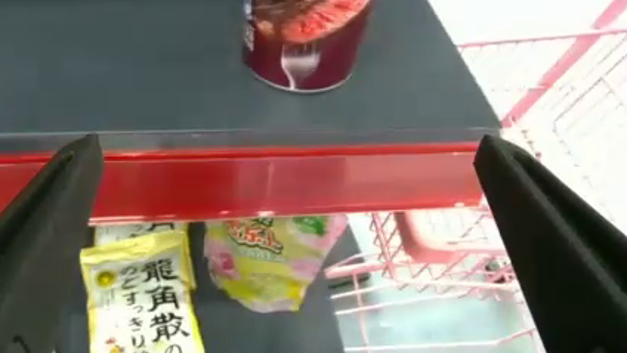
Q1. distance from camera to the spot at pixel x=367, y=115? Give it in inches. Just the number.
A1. 10.6

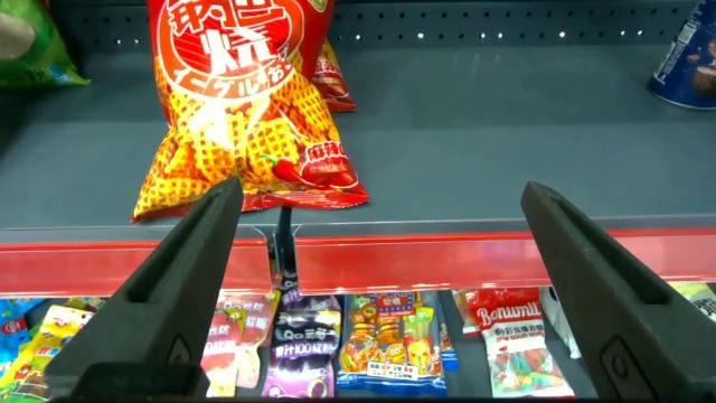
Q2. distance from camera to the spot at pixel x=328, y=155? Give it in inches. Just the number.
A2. 7.8

